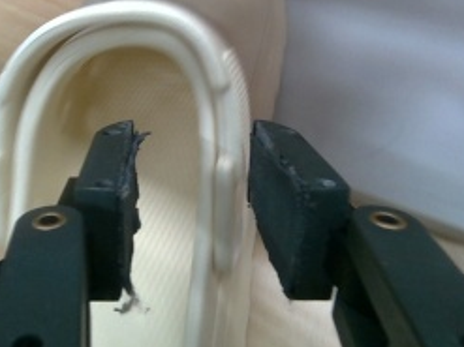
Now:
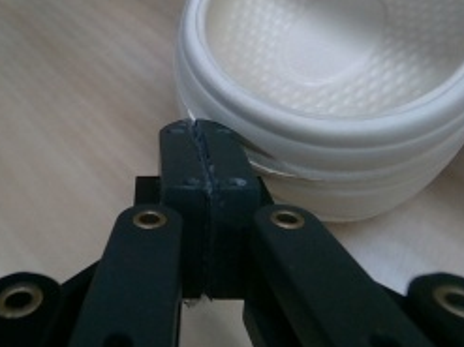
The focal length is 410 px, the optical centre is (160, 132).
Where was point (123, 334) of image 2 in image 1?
on the gripper
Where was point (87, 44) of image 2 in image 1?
out of view
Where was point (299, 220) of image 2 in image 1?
on the gripper
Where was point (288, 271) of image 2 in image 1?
on the gripper
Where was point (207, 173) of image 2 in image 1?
on the gripper
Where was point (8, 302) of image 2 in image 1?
on the gripper
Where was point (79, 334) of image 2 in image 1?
on the gripper
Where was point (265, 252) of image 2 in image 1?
on the gripper
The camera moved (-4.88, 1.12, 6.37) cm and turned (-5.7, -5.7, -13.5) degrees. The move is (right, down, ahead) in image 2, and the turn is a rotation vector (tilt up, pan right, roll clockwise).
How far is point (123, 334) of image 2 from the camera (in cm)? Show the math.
Same point in image 1: it moves with the camera, so can't triangulate
Depth ≈ 4.9 cm
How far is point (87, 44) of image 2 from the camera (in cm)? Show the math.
Same point in image 1: out of view, so can't triangulate
Depth ≈ 19.8 cm
